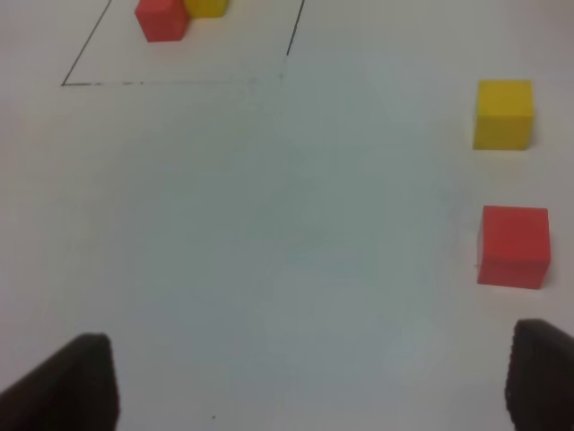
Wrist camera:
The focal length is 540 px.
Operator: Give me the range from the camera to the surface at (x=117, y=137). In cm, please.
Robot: Looking through the camera, the surface at (x=117, y=137) is about 48.5 cm away.
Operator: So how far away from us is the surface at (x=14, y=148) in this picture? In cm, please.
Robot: Seen from the camera, the surface at (x=14, y=148) lies at a depth of 49.1 cm.
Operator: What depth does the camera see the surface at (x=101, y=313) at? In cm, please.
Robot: The surface at (x=101, y=313) lies at roughly 37.7 cm from the camera.
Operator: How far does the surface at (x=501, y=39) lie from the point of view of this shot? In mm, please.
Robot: The z-distance from the camera to the surface at (x=501, y=39) is 502 mm.
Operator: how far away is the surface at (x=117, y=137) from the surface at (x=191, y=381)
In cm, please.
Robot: The vector from the surface at (x=191, y=381) to the surface at (x=117, y=137) has a length of 24.2 cm.
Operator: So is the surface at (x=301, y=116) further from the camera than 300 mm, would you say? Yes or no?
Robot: Yes.
